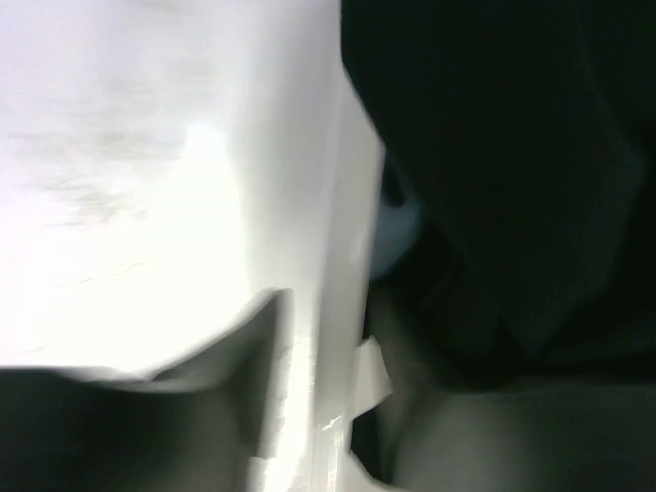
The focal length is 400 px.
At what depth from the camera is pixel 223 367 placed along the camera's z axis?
0.078 metres

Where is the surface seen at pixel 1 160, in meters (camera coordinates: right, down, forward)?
(-0.152, -0.040, 0.181)

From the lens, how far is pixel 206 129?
0.192m

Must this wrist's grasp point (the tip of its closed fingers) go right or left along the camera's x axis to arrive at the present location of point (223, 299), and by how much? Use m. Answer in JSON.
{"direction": "left", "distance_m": 0.059}

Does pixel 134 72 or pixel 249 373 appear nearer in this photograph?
pixel 249 373

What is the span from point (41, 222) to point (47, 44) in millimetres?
81

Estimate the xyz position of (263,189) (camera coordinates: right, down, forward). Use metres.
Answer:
(-0.036, -0.030, 0.206)

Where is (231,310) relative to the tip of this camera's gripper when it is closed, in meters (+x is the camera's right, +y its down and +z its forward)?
(-0.056, 0.016, 0.075)

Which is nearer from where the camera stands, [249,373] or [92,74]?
[249,373]

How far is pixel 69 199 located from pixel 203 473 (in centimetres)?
17.5

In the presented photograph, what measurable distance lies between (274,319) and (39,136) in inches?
5.88

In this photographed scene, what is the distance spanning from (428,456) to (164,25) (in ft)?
0.638

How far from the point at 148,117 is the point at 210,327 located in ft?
0.375

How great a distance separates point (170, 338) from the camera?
0.223 m

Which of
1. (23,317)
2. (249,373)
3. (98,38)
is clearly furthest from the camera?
(23,317)

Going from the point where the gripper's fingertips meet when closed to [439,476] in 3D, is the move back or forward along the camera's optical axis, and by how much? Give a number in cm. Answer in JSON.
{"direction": "back", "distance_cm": 7.7}

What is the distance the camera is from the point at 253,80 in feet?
0.621

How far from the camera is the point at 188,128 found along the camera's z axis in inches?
7.51

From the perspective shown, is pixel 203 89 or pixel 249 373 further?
pixel 203 89

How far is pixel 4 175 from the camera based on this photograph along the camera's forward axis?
0.184 m

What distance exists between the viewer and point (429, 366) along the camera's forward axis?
0.079 m

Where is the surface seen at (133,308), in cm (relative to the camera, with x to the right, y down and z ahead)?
(-10.7, 3.2, 21.4)

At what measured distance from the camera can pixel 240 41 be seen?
18.3cm

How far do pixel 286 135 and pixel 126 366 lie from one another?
15.6 centimetres

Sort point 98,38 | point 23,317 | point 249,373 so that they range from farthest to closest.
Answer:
point 23,317 → point 98,38 → point 249,373

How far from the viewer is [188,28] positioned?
6.99 inches

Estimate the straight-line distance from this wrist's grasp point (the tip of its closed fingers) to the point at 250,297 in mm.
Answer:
87
